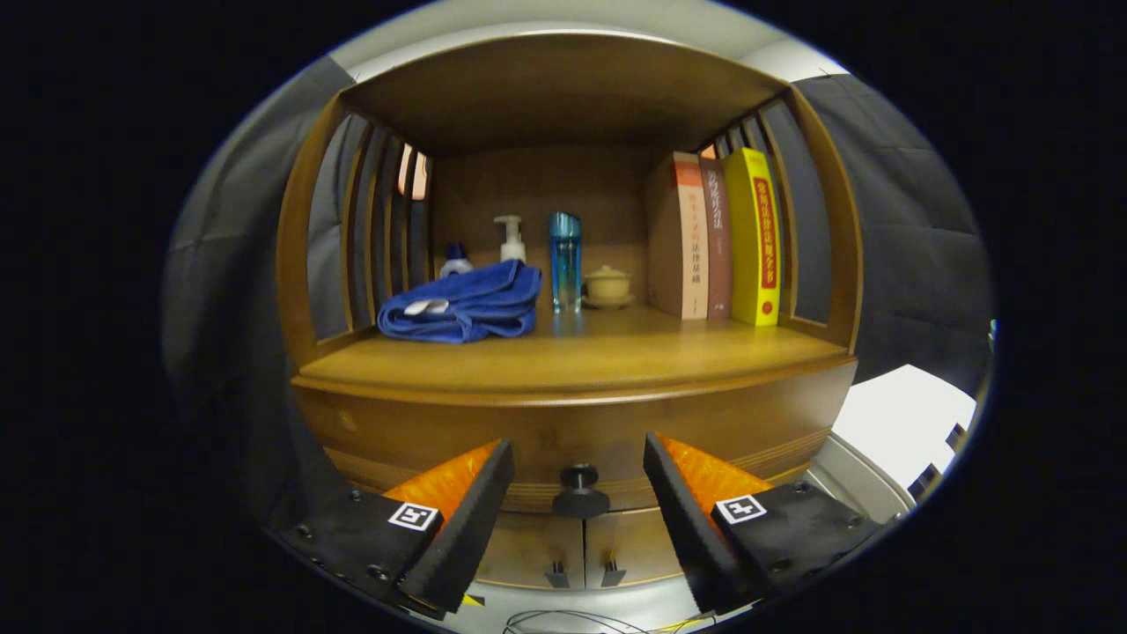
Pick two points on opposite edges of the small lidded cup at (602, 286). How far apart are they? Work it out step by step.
Physical span ≈ 7.6 cm
Opposite edges: (584, 286), (629, 286)
Apparent span = 629 - 584 = 45 px
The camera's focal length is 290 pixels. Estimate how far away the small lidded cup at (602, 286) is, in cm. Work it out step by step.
Distance = focal length × physical span / apparent span = 290 × 7.6 / 45 = 49.0 cm
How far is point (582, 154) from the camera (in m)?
0.48
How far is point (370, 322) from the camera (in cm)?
33.1
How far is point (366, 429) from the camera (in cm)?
17.9
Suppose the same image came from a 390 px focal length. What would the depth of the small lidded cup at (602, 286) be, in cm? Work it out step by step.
Distance = focal length × physical span / apparent span = 390 × 7.6 / 45 = 65.9 cm
